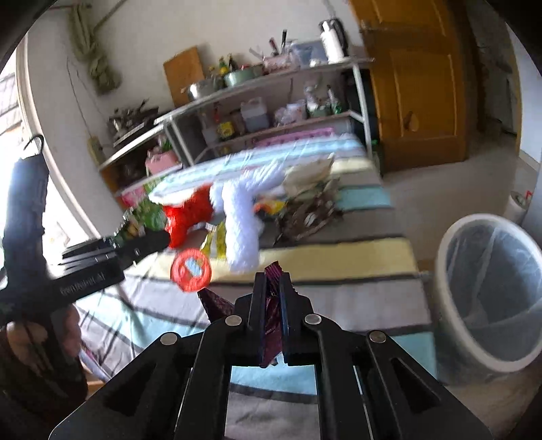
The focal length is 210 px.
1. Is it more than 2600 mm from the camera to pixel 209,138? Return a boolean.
false
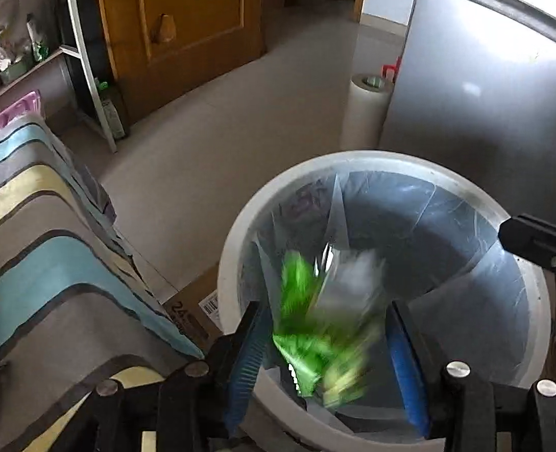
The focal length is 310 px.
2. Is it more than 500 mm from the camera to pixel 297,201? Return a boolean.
false
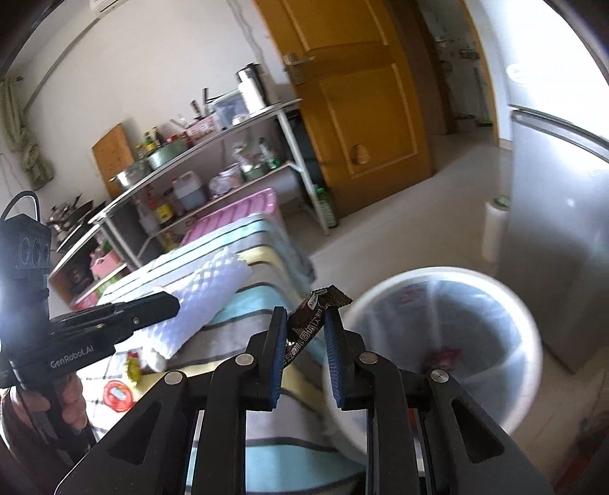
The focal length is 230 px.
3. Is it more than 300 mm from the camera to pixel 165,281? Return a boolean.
true
